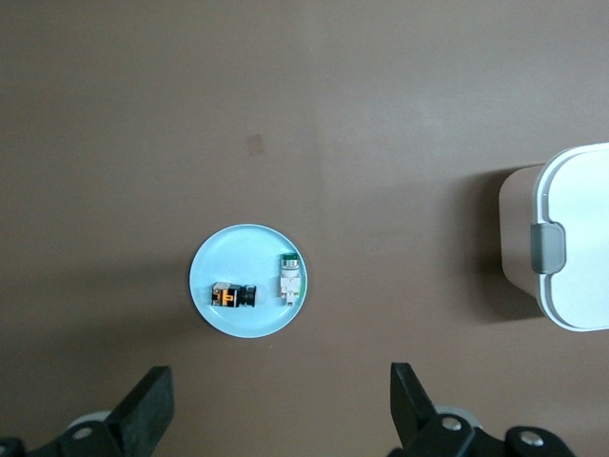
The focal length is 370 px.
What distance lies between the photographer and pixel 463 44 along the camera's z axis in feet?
1.86

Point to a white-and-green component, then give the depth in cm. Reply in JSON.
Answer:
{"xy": [291, 280], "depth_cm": 56.8}

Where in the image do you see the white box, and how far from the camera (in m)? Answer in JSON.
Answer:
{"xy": [576, 239], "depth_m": 0.456}

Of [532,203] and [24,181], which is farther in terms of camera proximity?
[24,181]

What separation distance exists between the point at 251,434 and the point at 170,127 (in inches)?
20.74

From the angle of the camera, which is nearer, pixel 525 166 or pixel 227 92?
pixel 227 92

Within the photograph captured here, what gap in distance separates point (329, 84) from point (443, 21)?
0.20 meters

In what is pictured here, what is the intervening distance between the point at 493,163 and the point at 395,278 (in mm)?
245

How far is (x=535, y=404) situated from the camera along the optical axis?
0.65m

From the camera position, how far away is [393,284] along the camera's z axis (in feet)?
2.00

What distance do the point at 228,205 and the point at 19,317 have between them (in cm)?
38.3

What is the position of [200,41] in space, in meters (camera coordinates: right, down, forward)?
(-0.161, -0.287, 0.549)

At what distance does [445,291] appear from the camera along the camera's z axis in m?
0.62

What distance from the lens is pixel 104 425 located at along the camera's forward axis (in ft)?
0.35

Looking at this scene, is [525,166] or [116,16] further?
[525,166]

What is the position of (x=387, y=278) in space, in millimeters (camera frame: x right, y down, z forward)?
(132, 76, 609)

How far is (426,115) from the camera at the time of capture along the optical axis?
1.901ft

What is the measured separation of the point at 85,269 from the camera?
0.58m

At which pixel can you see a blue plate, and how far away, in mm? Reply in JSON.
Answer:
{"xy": [248, 251], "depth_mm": 590}

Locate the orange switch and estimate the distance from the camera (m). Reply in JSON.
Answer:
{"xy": [234, 296], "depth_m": 0.571}

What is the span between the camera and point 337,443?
64.2 centimetres
